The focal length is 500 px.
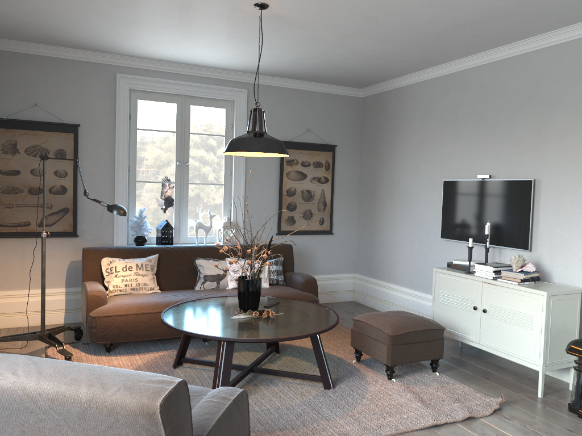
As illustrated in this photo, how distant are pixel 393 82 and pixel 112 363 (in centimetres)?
420

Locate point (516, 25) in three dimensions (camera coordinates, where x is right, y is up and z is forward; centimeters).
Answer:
(174, 146, 388)

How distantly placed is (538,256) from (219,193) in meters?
3.36

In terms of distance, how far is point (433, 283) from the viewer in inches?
179

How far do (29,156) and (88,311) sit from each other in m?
1.78

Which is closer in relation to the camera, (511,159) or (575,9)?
(575,9)

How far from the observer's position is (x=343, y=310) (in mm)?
6048

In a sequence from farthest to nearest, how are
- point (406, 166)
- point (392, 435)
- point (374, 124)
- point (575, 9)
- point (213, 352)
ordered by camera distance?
point (374, 124) > point (406, 166) > point (213, 352) > point (575, 9) > point (392, 435)

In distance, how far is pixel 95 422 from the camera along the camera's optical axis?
1557mm

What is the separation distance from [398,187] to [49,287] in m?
3.89

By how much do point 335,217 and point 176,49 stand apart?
2823 mm

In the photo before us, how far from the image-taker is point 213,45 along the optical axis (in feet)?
15.3

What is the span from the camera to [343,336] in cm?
488

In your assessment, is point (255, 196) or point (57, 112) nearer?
point (57, 112)

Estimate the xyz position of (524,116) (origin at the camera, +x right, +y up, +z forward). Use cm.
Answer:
(200, 84, 431)

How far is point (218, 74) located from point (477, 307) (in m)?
3.64

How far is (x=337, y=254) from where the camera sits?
21.3 ft

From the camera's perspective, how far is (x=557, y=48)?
159 inches

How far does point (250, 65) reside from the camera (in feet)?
17.7

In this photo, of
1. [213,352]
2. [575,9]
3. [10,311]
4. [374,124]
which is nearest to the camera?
[575,9]

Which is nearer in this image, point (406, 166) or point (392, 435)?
point (392, 435)

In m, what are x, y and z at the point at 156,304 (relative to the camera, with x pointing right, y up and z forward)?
(-1.14, -0.75, 4.25)

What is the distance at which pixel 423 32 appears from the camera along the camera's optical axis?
4.13m
